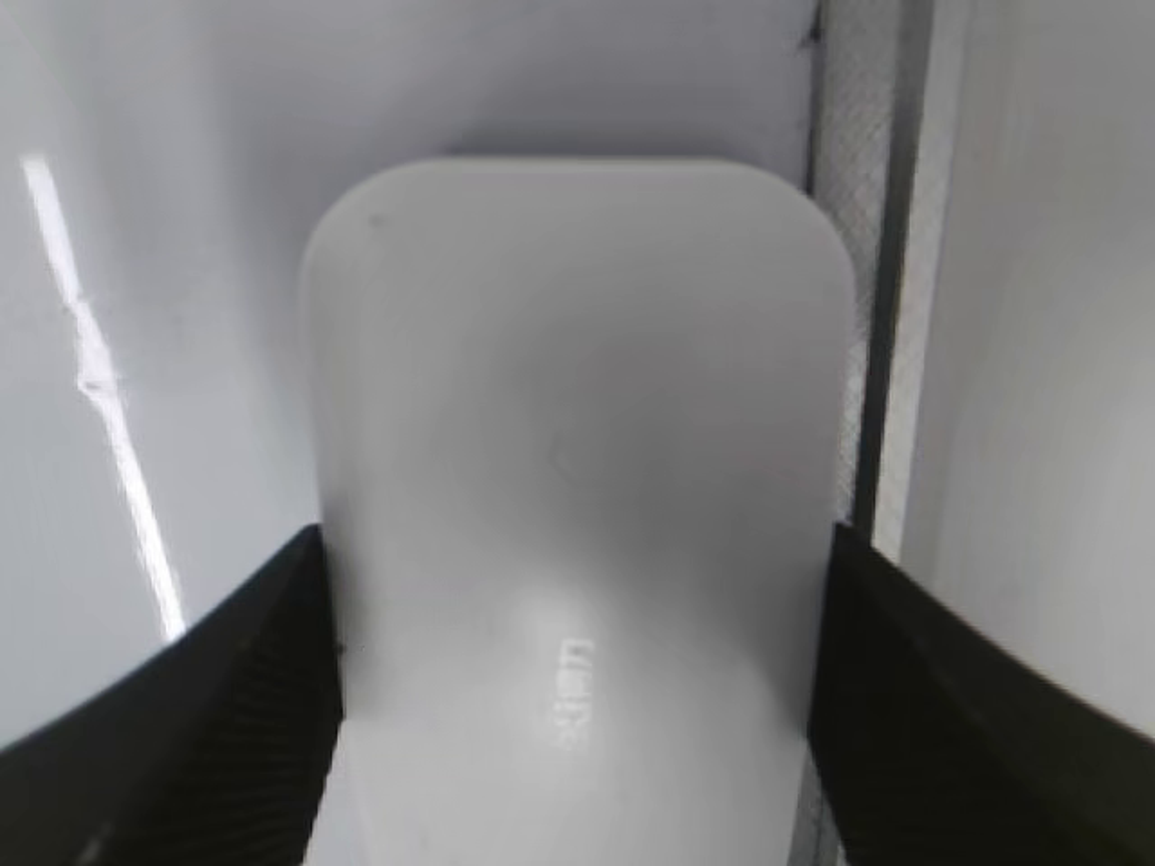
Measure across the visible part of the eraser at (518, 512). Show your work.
True size ≈ 6.4 cm
Opposite edges: (323, 512), (834, 512)
Size in the image = 834 − 323 = 511 px
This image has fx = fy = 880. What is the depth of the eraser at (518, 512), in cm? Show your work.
Distance from the camera = focal length × true size ÷ size in the image = 880 × 6.4 ÷ 511 = 11.0 cm
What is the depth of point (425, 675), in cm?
11.5
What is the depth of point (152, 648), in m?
0.168
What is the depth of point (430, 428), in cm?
10.7
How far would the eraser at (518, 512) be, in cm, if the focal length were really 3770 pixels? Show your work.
Distance from the camera = focal length × true size ÷ size in the image = 3770 × 6.4 ÷ 511 = 47.2 cm
